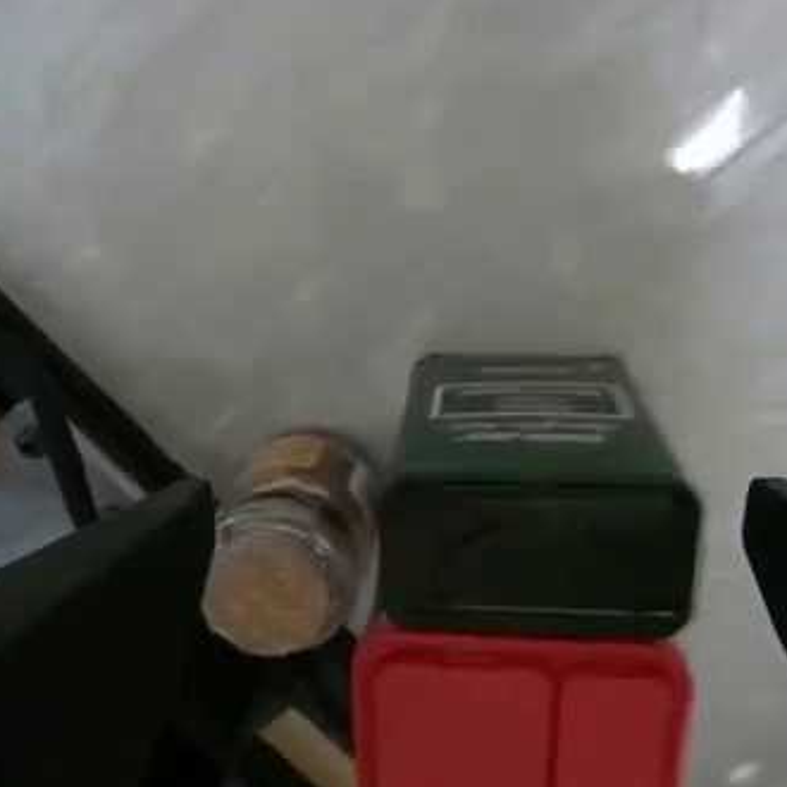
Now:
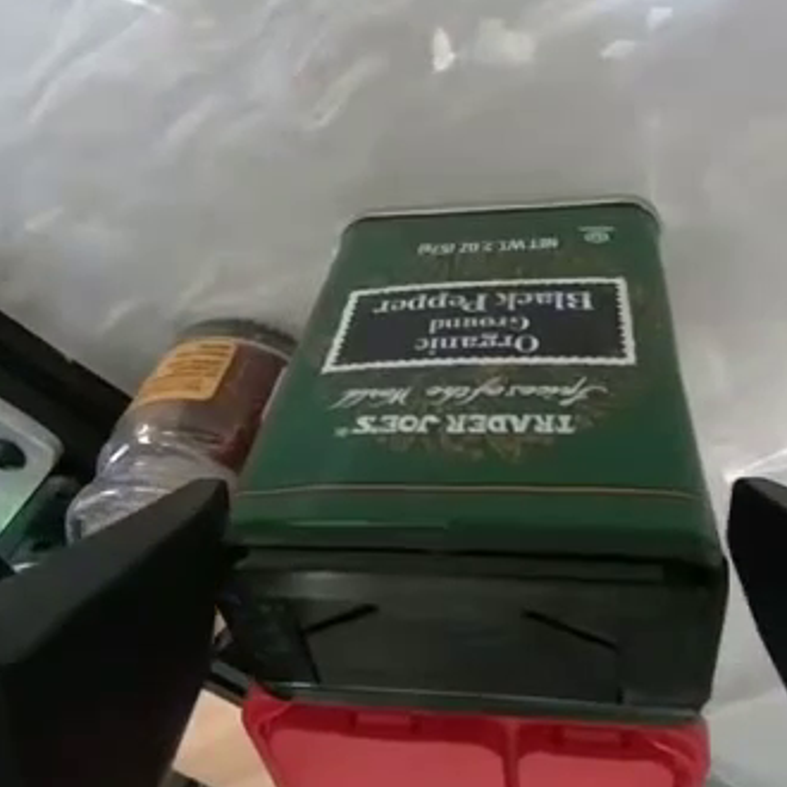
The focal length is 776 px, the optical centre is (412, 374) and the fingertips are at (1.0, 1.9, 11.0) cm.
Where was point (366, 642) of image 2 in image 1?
[480, 556]
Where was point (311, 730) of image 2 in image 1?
[412, 664]
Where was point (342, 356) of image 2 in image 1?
[443, 411]
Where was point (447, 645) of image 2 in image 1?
[532, 556]
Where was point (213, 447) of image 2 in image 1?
[320, 499]
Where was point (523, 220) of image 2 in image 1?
[544, 360]
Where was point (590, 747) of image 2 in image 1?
[614, 669]
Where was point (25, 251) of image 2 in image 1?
[163, 366]
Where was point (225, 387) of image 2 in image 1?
[322, 460]
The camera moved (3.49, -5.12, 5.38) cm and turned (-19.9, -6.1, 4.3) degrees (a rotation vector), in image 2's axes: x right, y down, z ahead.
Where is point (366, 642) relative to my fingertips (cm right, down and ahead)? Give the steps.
Same point in image 1: (480, 556)
Lens distortion: small
With the camera's turn undone = (480, 556) rotated by (19.9, 6.1, -4.3) degrees = (566, 275)
Shift in y = 275 − 642 = -367 px
Pixels from centre = 275 − 374 = -99 px
Depth = (focal length × move down − pixels from centre × move ahead) ÷ shift = (776 × (-5.12) − (-99) × 5.38) ÷ (-367) = (-3973.12 − (-532.62)) ÷ (-367) = -3440.5 ÷ (-367) = 9.4 cm
Right of the camera = (x − centre x) × depth ÷ focal length = (366 − 412) × 9.4 ÷ 776 = -0.6 cm
Down from the camera = (y − centre y) × depth ÷ focal length = (642 − 374) × 9.4 ÷ 776 = 3.2 cm
Offset = (right, down, depth) − fingertips = (-0.6, 3.2, 9.4) − (1.0, 1.9, 11.0) = (-1.6, 1.3, -1.6) cm
Is that point where the fingertips would close? yes
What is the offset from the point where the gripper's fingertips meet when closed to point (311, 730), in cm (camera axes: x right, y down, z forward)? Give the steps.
Same point in image 1: (412, 664)
Lens distortion: small
With the camera's turn undone = (412, 664) rotated by (19.9, 6.1, -4.3) degrees = (504, 379)
Shift in y = 379 − 730 = -351 px
Pixels from centre = 379 − 374 = 5 px
Depth = (focal length × move down − pixels from centre × move ahead) ÷ shift = (776 × (-5.12) − 5 × 5.38) ÷ (-351) = (-3973.12 − 26.9) ÷ (-351) = -4000.02 ÷ (-351) = 11.4 cm
Right of the camera = (x − centre x) × depth ÷ focal length = (311 − 412) × 11.4 ÷ 776 = -1.5 cm
Down from the camera = (y − centre y) × depth ÷ focal length = (730 − 374) × 11.4 ÷ 776 = 5.2 cm
Offset = (right, down, depth) − fingertips = (-1.5, 5.2, 11.4) − (1.0, 1.9, 11.0) = (-2.5, 3.3, 0.4) cm
Is that point where the fingertips would close? no
